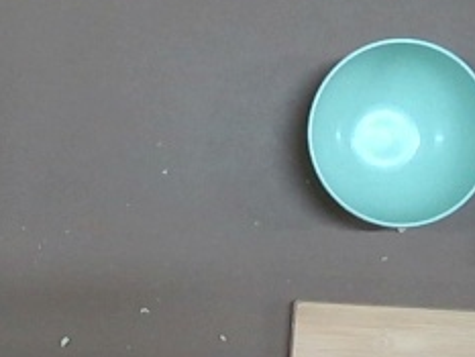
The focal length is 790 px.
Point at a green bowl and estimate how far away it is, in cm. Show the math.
Pixel: (402, 117)
Edge pixels: (401, 39), (401, 227)
Apparent size = 227 - 39 = 188 px
Real size ~ 13.5 cm
Depth = focal length * real size / apparent size = 790 * 13.5 / 188 = 56.7 cm
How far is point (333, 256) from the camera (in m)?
0.610
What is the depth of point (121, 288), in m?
0.609
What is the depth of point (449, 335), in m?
0.602
